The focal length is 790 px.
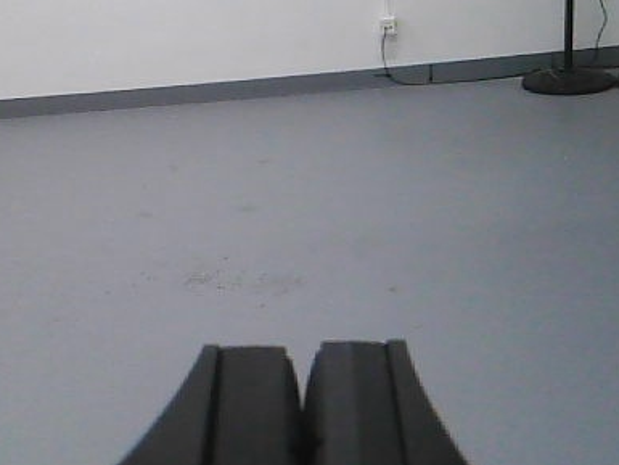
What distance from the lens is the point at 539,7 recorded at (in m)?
3.857

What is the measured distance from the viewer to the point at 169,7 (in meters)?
3.848

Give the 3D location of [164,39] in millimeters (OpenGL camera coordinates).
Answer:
(-720, 962, -3913)

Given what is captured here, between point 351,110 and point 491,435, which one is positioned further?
point 351,110

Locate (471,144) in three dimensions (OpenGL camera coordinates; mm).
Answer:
(632, 344, -3078)

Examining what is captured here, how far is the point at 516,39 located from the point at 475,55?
215 millimetres

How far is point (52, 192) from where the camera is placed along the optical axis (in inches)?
116.00

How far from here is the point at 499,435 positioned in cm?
151.6

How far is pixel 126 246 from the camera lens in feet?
7.996

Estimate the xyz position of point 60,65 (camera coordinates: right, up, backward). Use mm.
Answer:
(-1254, 843, -3962)

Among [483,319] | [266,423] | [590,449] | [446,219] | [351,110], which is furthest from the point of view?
[351,110]

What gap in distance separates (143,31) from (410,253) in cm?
225.1

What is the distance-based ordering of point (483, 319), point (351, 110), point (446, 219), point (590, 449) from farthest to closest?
point (351, 110)
point (446, 219)
point (483, 319)
point (590, 449)

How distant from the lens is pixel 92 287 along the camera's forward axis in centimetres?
220.8

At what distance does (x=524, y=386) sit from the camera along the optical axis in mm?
1642

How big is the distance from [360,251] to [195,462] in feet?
7.099

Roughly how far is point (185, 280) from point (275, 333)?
1.419ft

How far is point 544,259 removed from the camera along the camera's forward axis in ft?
7.028

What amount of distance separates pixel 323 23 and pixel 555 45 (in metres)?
1.156

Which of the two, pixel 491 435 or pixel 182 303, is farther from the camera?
pixel 182 303

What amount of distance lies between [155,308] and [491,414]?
91.7cm

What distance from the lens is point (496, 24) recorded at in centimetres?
389.1

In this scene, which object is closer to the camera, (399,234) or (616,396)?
(616,396)
